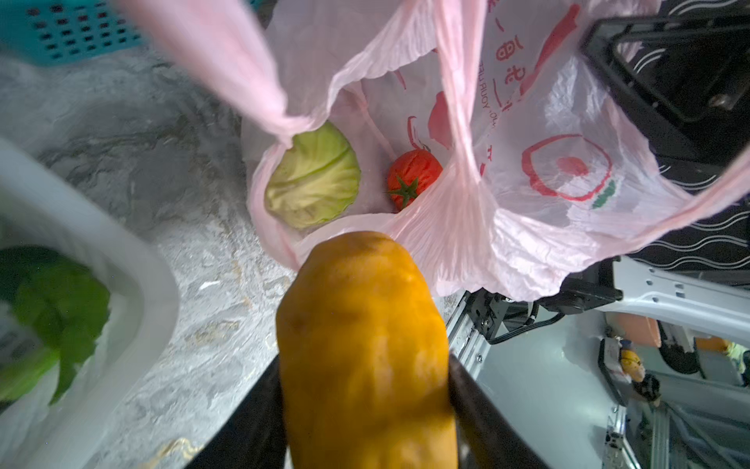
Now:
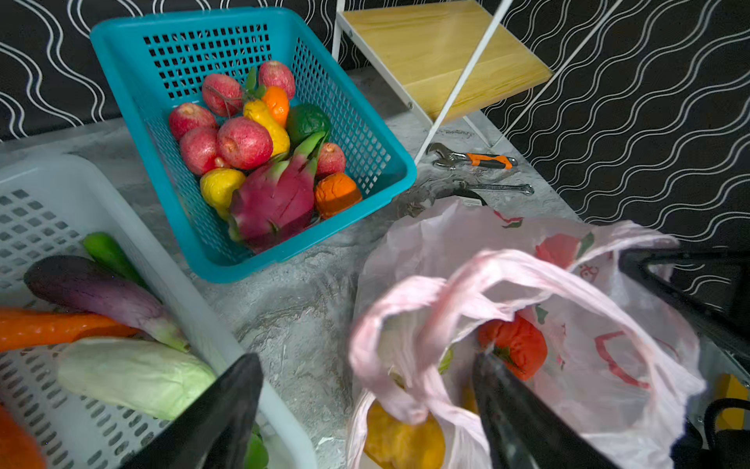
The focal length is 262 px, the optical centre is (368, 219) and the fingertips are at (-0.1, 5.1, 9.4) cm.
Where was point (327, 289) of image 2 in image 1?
[196, 115]
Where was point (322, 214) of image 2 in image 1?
out of view
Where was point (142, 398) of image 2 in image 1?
out of view
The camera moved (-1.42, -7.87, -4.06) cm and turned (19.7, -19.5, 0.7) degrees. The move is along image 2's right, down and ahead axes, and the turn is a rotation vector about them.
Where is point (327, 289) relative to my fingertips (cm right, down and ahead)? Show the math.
Same point in image 1: (196, 115)
Lens distortion: small, but non-square pixels can throw off triangulation
Depth ≈ 34.4 cm
Right of the camera ≈ -5.3 cm
Down from the camera ≈ 8.6 cm
Offset = (right, down, depth) − fingertips = (-5.3, 8.6, 34.4) − (-0.1, 5.1, 9.4) = (-5.2, 3.5, 25.0) cm
Would closing now pinch that exact spot? no
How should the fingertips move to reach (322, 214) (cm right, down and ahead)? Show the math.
Same point in image 1: out of view, so can't triangulate
Depth ≈ 34.3 cm
Right of the camera = (x − centre x) × depth / focal length = (322 − 368) × 34.3 / 262 = -6.0 cm
Down from the camera = (y − centre y) × depth / focal length = (214 − 219) × 34.3 / 262 = -0.7 cm
Offset = (right, down, depth) − fingertips = (-6.0, -0.7, 34.3) − (-0.1, 5.1, 9.4) = (-5.9, -5.8, 24.9) cm
Would closing now pinch that exact spot? no
